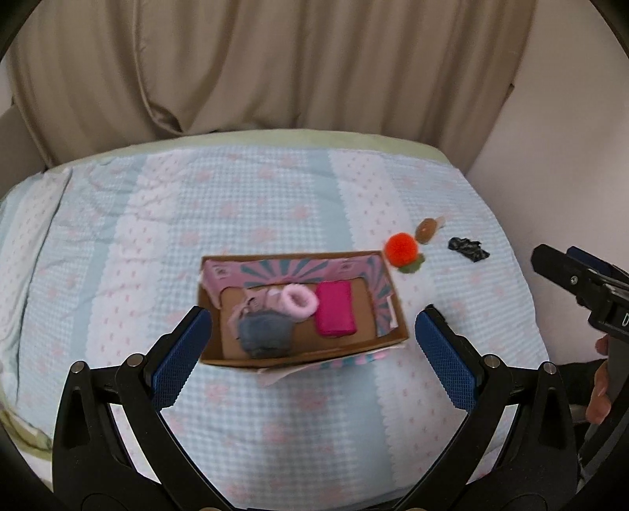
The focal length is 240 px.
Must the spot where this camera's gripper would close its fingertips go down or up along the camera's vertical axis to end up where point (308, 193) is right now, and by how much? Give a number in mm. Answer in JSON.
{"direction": "up", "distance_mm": 164}

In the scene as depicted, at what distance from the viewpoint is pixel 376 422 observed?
32.5cm

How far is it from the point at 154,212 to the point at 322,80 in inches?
25.33

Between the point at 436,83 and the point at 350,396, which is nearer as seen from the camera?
the point at 350,396

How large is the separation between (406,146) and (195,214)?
789 mm

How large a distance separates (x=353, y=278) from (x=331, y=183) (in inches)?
11.59

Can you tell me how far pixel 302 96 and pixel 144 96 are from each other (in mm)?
535

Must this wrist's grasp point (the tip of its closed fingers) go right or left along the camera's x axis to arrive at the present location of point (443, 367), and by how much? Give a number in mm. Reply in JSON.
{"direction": "right", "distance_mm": 52}

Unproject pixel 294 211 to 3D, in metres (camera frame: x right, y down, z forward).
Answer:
(-0.047, -0.080, 0.570)

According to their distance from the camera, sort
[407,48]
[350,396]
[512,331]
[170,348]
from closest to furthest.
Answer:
[170,348], [350,396], [512,331], [407,48]

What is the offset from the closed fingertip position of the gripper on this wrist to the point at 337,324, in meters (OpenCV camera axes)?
(0.039, 0.099, 0.260)

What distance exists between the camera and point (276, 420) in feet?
1.028

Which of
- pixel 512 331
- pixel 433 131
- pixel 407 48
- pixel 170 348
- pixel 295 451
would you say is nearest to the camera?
pixel 170 348

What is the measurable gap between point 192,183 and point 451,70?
39.98 inches

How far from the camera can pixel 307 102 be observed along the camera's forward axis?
0.742 meters

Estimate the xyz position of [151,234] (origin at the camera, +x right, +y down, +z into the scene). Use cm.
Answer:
(-37.9, -2.4, 47.6)

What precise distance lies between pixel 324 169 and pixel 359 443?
0.664 metres

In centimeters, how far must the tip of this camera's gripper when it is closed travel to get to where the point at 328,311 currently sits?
28.5

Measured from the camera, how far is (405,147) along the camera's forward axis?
844 mm

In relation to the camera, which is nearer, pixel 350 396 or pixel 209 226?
pixel 350 396

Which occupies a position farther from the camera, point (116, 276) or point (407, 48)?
point (407, 48)

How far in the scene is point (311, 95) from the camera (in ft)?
2.352

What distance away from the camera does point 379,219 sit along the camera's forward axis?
0.597 meters

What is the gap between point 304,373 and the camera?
14.55 inches

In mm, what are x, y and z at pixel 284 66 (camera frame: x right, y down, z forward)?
(-90, -548, 596)

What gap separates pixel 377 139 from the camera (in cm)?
84.1

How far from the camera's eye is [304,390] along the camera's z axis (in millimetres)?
351
